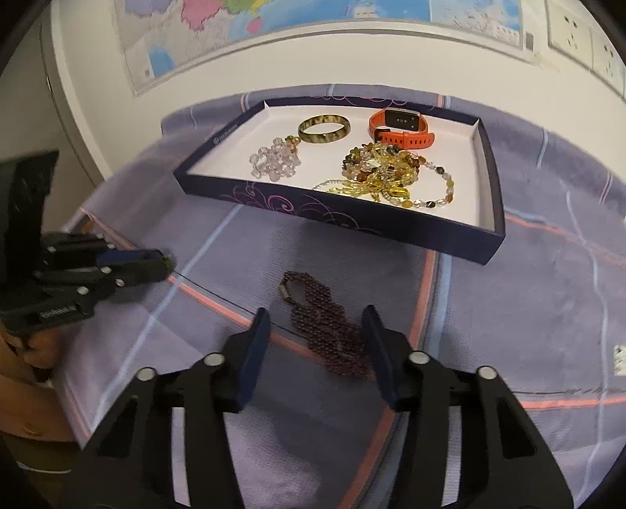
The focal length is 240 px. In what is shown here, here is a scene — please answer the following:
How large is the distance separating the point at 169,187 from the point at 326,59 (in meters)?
0.30

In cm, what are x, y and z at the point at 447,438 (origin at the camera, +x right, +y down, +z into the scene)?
(3.4, 4.8, 4.0)

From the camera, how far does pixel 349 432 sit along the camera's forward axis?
88 mm

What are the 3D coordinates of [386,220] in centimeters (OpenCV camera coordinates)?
(4.5, -2.0, 14.5)

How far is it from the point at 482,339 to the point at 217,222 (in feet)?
0.70

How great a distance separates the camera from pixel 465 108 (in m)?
0.23

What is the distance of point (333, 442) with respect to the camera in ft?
0.28

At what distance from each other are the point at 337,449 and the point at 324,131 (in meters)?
0.29

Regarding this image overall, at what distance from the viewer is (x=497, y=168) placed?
196 mm

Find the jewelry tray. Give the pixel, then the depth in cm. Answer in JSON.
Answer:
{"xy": [336, 207], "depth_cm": 15.6}

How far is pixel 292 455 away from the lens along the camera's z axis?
0.271 feet

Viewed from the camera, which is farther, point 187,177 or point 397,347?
point 187,177

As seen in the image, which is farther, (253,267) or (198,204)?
(198,204)

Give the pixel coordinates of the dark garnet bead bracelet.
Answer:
(325,325)

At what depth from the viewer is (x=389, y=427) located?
86 millimetres

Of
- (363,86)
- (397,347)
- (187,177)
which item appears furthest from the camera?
(363,86)

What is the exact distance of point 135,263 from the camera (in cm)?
13.7

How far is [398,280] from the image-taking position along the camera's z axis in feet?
0.45

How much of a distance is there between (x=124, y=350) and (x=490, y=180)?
31.2 cm
